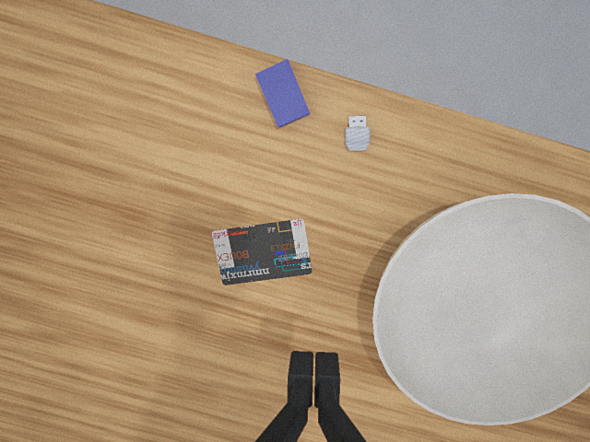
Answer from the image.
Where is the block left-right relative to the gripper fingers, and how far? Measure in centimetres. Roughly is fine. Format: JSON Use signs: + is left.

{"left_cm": 3}

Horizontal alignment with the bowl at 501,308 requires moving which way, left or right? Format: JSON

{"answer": "right"}

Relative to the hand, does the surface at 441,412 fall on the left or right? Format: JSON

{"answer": "right"}

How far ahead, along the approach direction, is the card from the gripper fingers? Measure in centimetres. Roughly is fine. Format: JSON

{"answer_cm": 18}

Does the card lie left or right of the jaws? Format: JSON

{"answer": "left"}

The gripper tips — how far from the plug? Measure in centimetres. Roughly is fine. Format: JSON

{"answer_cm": 20}

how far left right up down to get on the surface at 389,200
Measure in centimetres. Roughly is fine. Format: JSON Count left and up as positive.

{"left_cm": -6, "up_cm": 5}

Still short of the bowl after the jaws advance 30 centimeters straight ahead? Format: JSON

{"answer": false}

